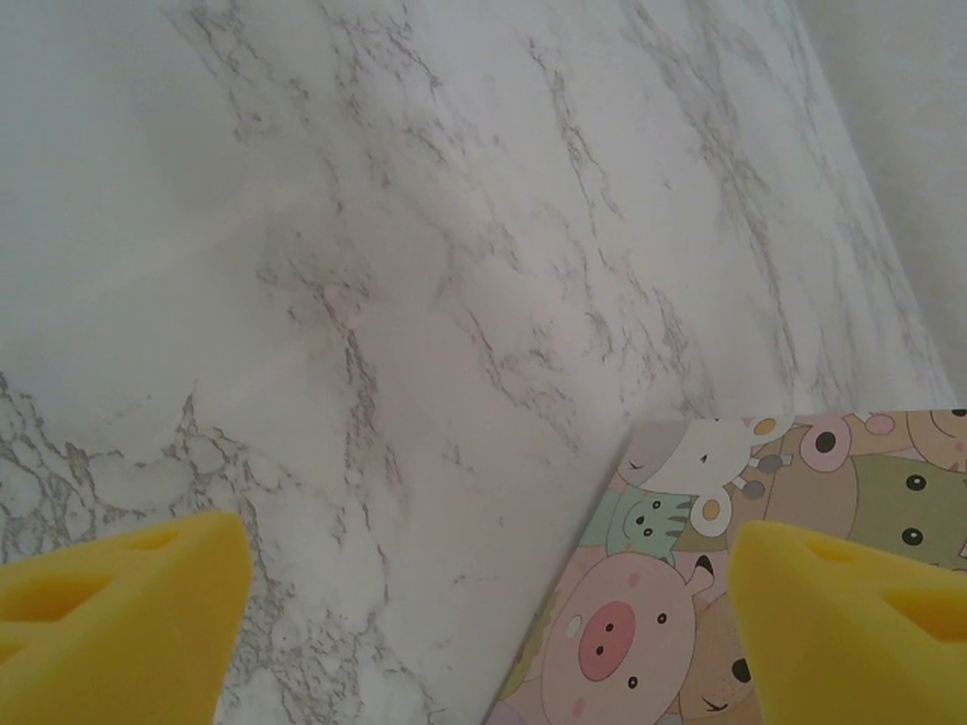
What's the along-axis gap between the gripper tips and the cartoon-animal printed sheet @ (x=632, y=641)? To be level with the cartoon-animal printed sheet @ (x=632, y=641), the gripper must still advance 6.3 centimetres.
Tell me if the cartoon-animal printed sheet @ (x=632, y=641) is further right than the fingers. Yes.
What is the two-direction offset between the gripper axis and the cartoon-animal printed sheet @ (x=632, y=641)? The alignment correction needed for the cartoon-animal printed sheet @ (x=632, y=641) in the end effector's frame is 5.1 centimetres right and 11.2 centimetres down.
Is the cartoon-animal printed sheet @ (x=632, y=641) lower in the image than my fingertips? Yes.
